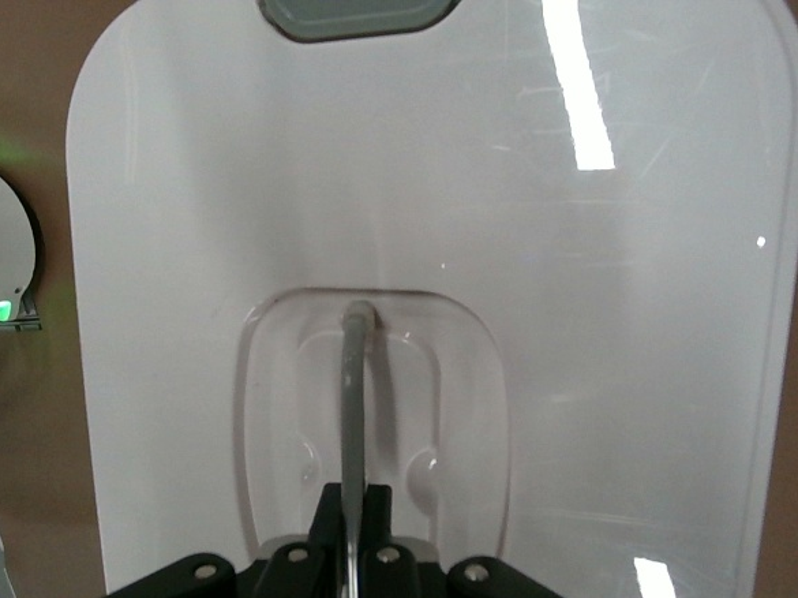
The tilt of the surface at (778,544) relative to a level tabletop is 0 deg.
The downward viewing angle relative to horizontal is 68 deg.
